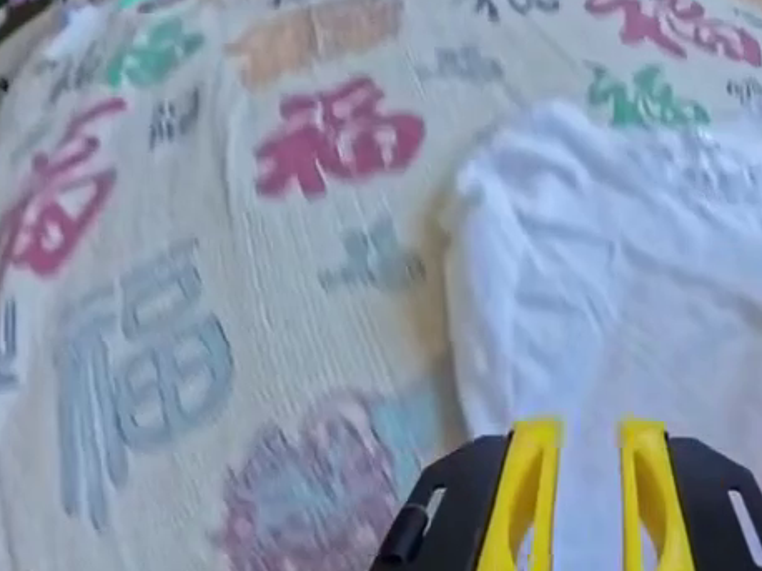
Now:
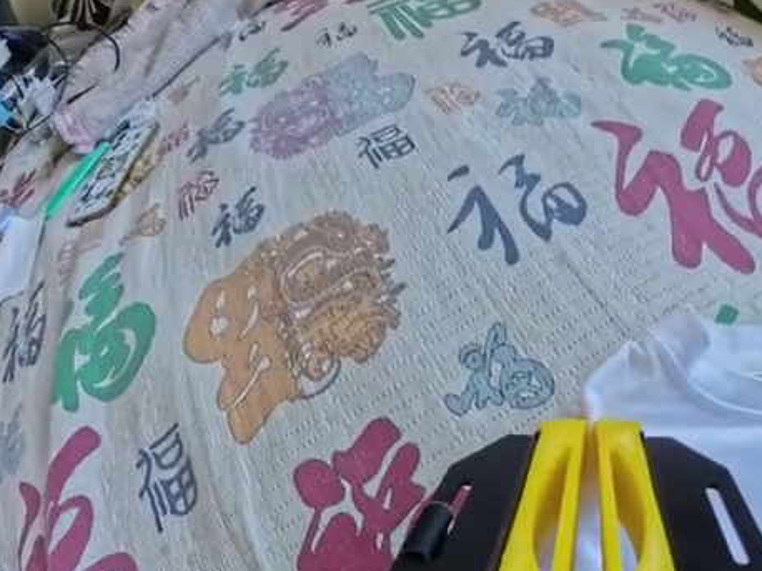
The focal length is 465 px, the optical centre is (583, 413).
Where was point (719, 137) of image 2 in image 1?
[682, 3]
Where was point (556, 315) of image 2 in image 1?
[519, 50]
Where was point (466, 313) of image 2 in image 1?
[450, 41]
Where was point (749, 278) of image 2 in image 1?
[683, 65]
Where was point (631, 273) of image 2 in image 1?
[585, 42]
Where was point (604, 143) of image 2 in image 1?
out of view
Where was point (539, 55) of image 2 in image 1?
out of view
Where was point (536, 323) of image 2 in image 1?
[502, 51]
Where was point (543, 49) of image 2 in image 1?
out of view
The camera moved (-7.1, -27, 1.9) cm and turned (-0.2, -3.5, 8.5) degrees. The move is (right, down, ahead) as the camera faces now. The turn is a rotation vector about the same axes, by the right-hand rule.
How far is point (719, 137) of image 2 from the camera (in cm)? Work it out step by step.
Match in image 1: (682, 3)
Lens distortion: too large to triangulate
Depth ≈ 45.5 cm
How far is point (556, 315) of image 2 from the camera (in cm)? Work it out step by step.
Match in image 1: (519, 50)
Lens distortion: too large to triangulate
Depth ≈ 35.9 cm
